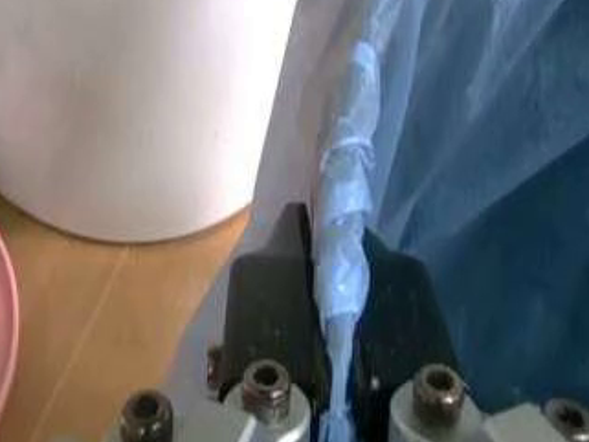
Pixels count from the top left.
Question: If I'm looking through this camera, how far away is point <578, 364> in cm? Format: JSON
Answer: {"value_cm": 25.4}

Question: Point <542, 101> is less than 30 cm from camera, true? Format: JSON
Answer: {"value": true}

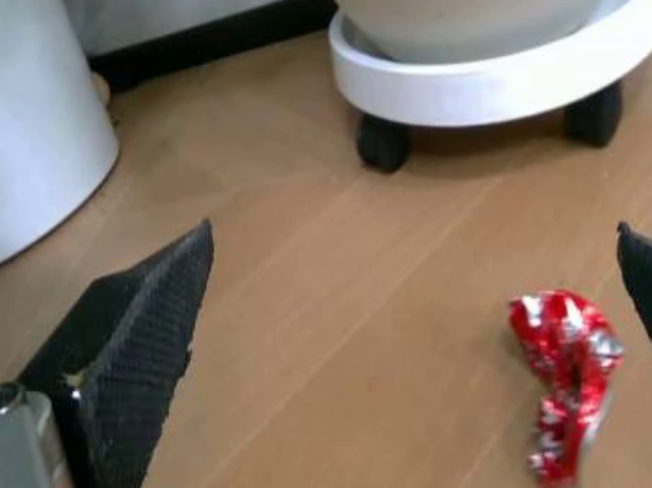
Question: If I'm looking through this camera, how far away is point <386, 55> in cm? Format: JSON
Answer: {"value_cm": 53.3}

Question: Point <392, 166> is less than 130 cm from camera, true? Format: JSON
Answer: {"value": true}

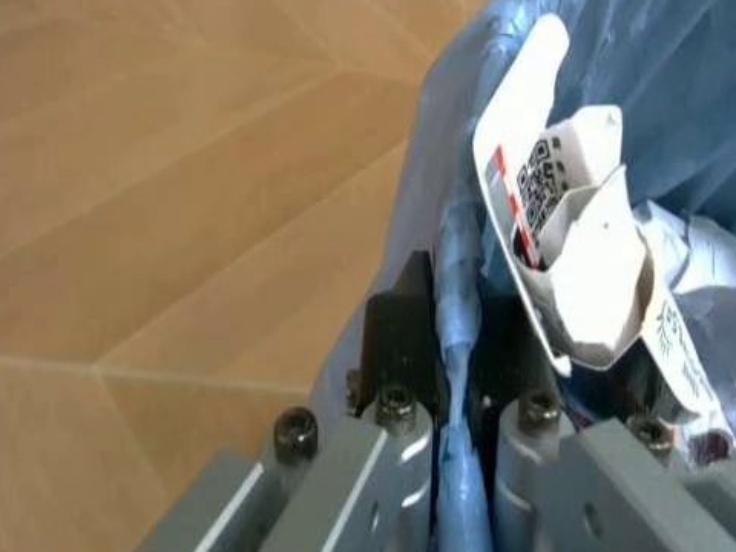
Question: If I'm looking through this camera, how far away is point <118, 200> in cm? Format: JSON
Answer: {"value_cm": 56.1}

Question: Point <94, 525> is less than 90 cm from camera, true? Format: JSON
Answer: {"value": true}

